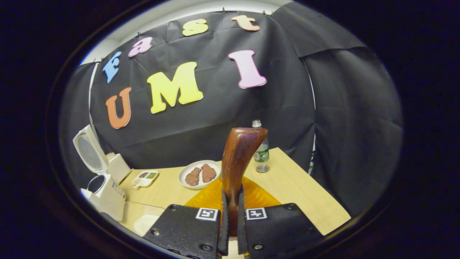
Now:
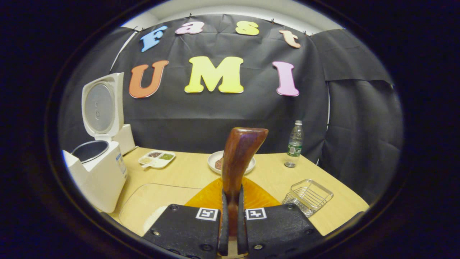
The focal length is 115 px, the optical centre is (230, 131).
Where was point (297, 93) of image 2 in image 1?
[264, 81]
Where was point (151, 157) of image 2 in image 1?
[140, 177]
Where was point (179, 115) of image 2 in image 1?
[154, 135]
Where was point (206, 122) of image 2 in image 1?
[178, 136]
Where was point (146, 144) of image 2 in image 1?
[139, 165]
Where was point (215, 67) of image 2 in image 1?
[171, 80]
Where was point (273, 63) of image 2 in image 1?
[229, 55]
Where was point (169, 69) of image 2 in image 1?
[133, 95]
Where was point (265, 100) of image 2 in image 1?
[228, 99]
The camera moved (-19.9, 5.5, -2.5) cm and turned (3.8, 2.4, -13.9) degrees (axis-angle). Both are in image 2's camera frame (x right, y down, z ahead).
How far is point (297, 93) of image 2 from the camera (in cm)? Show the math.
In image 1: (264, 81)
Lens distortion: too large to triangulate
Depth ≈ 62.5 cm
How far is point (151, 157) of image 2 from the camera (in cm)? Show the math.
In image 1: (140, 177)
Lens distortion: too large to triangulate
Depth ≈ 42.8 cm
